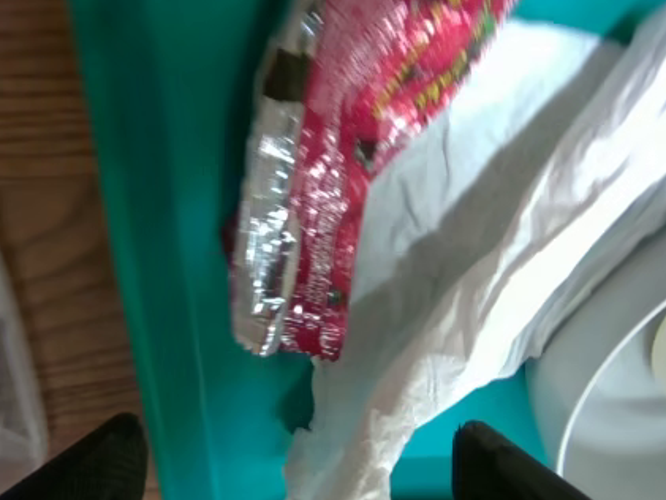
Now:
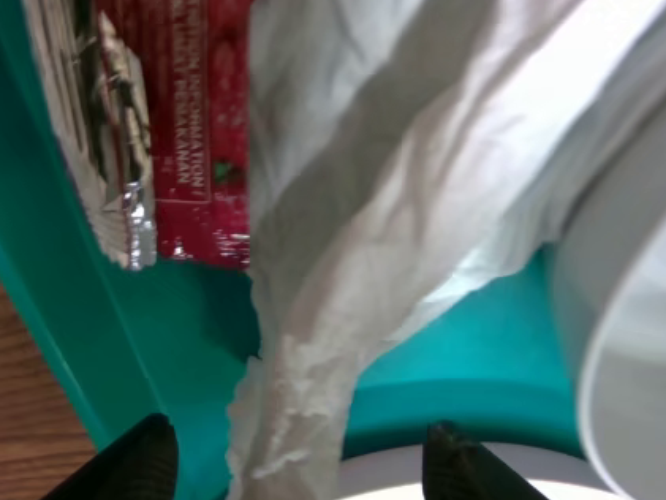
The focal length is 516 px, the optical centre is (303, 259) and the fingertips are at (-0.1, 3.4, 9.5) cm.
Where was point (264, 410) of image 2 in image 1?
[345, 463]
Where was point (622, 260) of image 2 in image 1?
[590, 369]
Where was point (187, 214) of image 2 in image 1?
[306, 321]
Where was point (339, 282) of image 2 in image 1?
[412, 375]
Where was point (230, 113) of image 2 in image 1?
[346, 260]
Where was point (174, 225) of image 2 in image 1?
[297, 328]
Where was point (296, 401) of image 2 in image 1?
[374, 455]
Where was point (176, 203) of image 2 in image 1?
[300, 313]
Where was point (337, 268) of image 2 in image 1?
[412, 366]
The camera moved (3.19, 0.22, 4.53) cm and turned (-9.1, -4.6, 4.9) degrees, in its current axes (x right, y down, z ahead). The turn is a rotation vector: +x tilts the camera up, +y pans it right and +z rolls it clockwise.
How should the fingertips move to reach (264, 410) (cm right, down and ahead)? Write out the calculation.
Match in image 1: (345, 463)
Lens distortion: small
Without the rotation = (345, 463) rotated by (9.1, 4.6, -4.9) degrees = (397, 369)
Parallax in x = 397 − 264 = 133 px
Pixels from centre = 397 − 303 = 94 px
Depth = (focal length × move right − pixels from centre × move ahead) ÷ parallax = (516 × 3.19 − 94 × 4.53) ÷ 133 = (1646.04 − 425.82) ÷ 133 = 1220.22 ÷ 133 = 9.2 cm
Right of the camera = (x − centre x) × depth ÷ focal length = (264 − 303) × 9.2 ÷ 516 = -0.7 cm
Down from the camera = (y − centre y) × depth ÷ focal length = (410 − 259) × 9.2 ÷ 516 = 2.7 cm
From the fingertips = (right, down, depth) − fingertips = (-0.7, 2.7, 9.2) − (-0.1, 3.4, 9.5) = (-0.6, -0.7, -0.3) cm
If I closed now, would that point be between the fingertips? yes
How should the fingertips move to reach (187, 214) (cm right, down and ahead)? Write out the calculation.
Match in image 1: (306, 321)
Lens distortion: small
Without the rotation = (306, 321) rotated by (9.1, 4.6, -4.9) degrees = (349, 237)
Parallax in x = 349 − 187 = 162 px
Pixels from centre = 349 − 303 = 46 px
Depth = (focal length × move right − pixels from centre × move ahead) ÷ parallax = (516 × 3.19 − 46 × 4.53) ÷ 162 = (1646.04 − 208.38) ÷ 162 = 1437.66 ÷ 162 = 8.9 cm
Right of the camera = (x − centre x) × depth ÷ focal length = (187 − 303) × 8.9 ÷ 516 = -2.0 cm
Down from the camera = (y − centre y) × depth ÷ focal length = (214 − 259) × 8.9 ÷ 516 = -0.8 cm
From the fingertips = (right, down, depth) − fingertips = (-2.0, -0.8, 8.9) − (-0.1, 3.4, 9.5) = (-1.9, -4.2, -0.6) cm
If I closed now, would that point be between the fingertips? no
